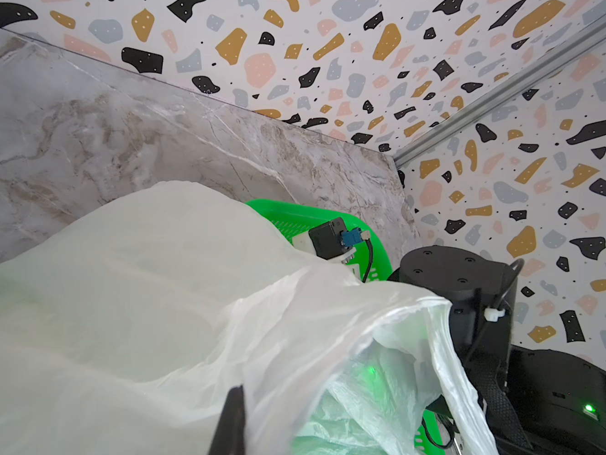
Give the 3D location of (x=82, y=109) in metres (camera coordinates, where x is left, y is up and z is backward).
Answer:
(0.260, 0.131, -0.325)

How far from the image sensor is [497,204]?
2.458 feet

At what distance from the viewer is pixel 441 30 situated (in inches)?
21.42

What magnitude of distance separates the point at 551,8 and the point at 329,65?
357 millimetres

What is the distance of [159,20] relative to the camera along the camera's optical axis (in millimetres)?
370

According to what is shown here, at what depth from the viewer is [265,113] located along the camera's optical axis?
0.584 metres

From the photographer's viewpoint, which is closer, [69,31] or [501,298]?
[501,298]

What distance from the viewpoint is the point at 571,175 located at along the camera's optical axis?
26.67 inches

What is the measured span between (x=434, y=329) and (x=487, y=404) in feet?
0.355

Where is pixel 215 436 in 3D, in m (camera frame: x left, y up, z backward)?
(0.022, -0.048, -0.072)

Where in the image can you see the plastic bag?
[102,322]

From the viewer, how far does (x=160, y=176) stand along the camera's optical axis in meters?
0.365

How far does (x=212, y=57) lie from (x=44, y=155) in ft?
0.876

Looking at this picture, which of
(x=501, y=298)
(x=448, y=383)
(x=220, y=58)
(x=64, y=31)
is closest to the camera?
(x=448, y=383)

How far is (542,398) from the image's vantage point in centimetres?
23.0

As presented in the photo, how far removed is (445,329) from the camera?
16.2 centimetres

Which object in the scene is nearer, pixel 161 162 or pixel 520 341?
pixel 161 162

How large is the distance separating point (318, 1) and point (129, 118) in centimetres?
29.1
